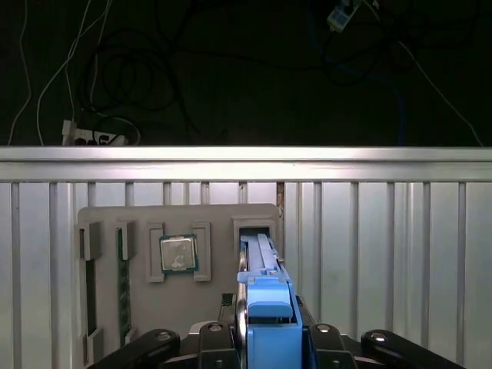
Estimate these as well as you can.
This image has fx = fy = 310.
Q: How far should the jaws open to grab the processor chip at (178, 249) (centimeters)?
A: 3.5
